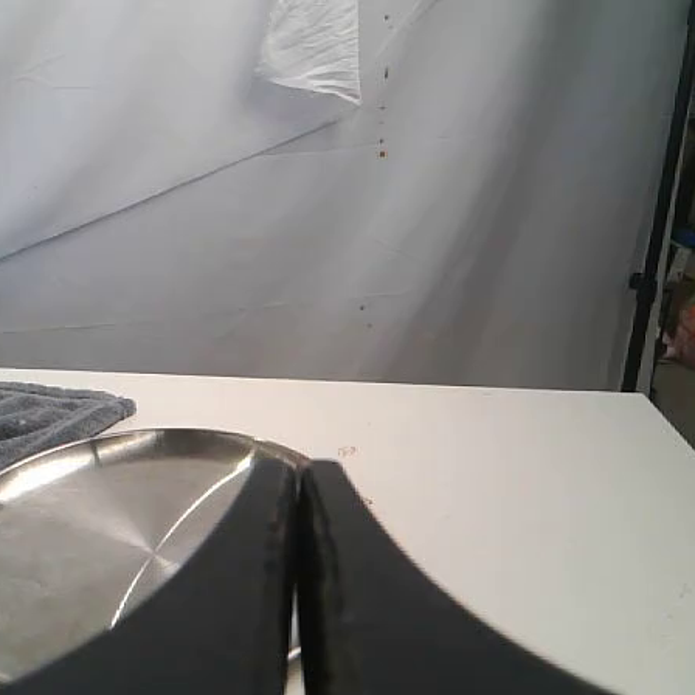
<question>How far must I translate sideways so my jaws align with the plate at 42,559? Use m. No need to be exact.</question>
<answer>0.14 to the left</answer>
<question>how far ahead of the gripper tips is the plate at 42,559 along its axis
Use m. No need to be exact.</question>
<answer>0.29</answer>
